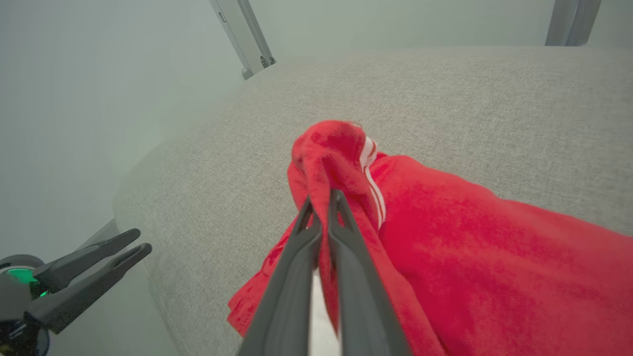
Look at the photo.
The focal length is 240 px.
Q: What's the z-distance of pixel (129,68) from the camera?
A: 75.6 cm.
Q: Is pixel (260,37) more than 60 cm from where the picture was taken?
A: Yes.
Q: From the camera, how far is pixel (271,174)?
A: 26.5 cm.
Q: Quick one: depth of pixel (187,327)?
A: 20.0 cm.
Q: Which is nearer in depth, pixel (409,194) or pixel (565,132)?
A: Pixel (409,194).
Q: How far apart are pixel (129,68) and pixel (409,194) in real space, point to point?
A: 96.1 cm.
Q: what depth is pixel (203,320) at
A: 19.6 cm.
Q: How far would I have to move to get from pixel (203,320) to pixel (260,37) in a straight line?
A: 115.0 cm.
